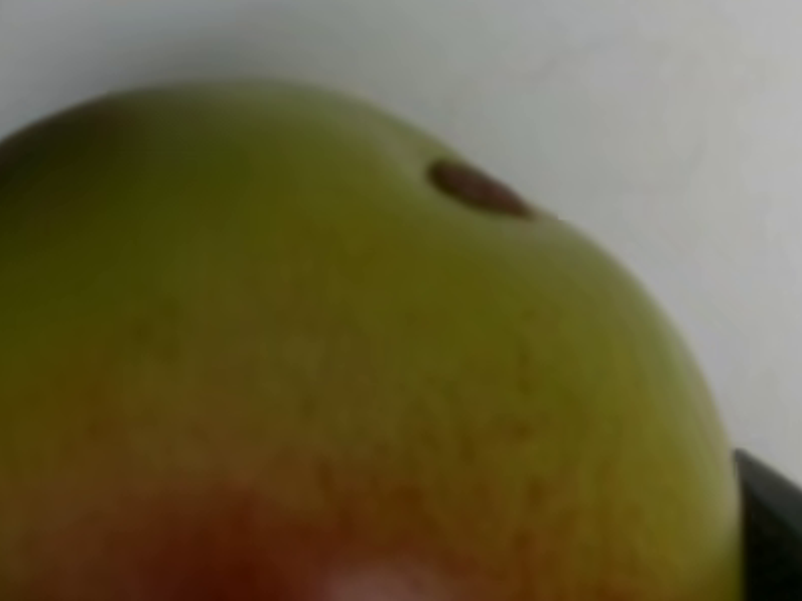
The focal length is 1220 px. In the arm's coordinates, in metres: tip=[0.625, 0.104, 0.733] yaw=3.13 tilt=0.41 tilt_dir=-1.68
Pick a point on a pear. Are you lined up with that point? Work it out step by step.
Pear: at (264, 390)
Going straight down, the gripper lands at: (283, 493)
Error right in the picture ≈ -0.004 m
Error up in the picture ≈ 0.018 m
Picture right, in the arm's axes = (cos(yaw), sin(yaw)) = (cos(3.13), sin(3.13)) = (-1.000, 0.012)
Picture up, in the arm's axes = (-sin(yaw), cos(yaw)) = (-0.012, -1.000)
Move = error right · picture right + error up · picture up = -0.004 · (-1.000, 0.012) + 0.018 · (-0.012, -1.000) = (0.004, -0.018) m
Goal = tip + move = (0.625, 0.104) + (0.004, -0.018) = (0.629, 0.086) m
Length of the move = √(0.004² + (-0.018)²) = 0.018 m
Lined up (within 0.02 m)? 0.018 < 0.02, so yes
